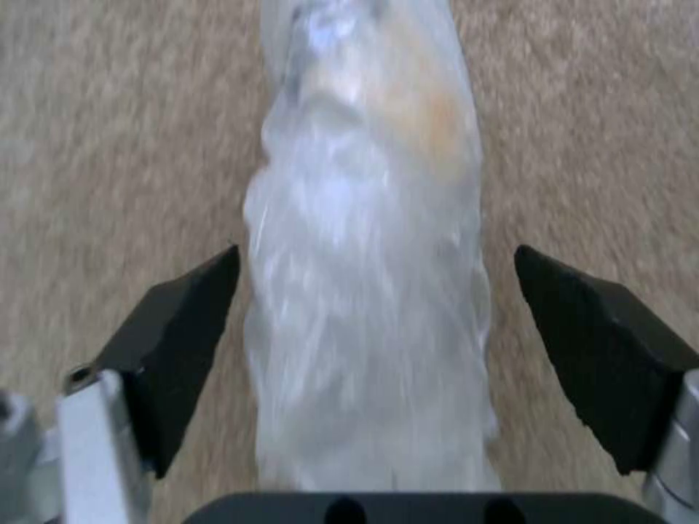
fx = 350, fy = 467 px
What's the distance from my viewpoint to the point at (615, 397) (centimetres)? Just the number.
8.4
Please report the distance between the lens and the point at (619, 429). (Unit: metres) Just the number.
0.083
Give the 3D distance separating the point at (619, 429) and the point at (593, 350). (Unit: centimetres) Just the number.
1.5
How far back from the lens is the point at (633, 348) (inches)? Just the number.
3.1
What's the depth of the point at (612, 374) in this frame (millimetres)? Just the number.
84
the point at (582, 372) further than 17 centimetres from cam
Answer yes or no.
no
